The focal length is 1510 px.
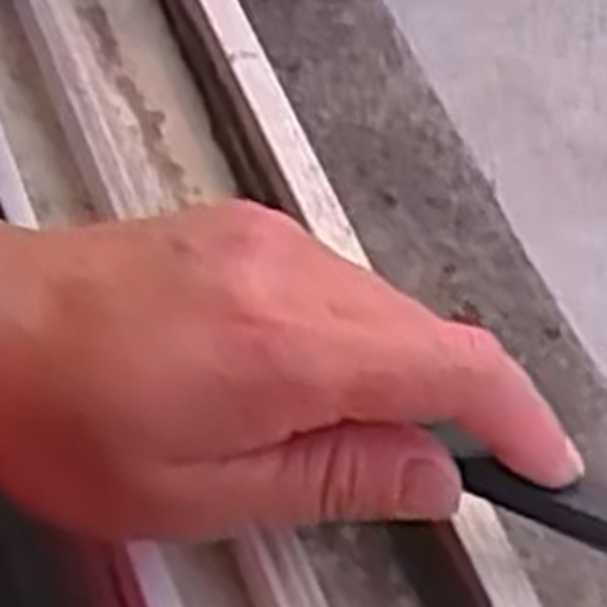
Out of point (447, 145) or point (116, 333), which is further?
point (447, 145)

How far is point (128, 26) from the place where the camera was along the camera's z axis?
0.421m

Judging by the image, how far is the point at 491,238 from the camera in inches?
16.14

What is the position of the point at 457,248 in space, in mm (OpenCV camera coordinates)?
(41, -15, 410)

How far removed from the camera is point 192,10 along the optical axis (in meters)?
0.414

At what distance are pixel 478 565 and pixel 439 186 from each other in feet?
0.400

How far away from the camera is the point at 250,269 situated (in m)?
0.300

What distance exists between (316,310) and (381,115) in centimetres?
14.4

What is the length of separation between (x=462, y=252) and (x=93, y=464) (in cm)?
14.7

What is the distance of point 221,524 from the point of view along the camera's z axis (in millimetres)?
312

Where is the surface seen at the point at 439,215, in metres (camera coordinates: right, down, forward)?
(0.037, -0.024, 0.414)

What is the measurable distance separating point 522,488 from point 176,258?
87 millimetres

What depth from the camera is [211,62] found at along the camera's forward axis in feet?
1.334

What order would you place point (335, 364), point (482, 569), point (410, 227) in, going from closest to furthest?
point (335, 364)
point (482, 569)
point (410, 227)

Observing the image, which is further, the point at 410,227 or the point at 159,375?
the point at 410,227

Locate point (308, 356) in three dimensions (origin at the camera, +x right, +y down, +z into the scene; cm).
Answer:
(0.1, 1.0, 29.0)

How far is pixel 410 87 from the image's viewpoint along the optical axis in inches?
17.00

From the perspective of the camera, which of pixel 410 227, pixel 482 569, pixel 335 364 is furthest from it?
pixel 410 227

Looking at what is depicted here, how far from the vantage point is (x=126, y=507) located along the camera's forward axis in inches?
12.01

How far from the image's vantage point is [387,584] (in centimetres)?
35.3

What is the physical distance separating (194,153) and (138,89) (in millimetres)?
27

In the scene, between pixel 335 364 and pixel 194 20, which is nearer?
pixel 335 364

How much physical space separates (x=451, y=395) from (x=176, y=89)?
0.154 m
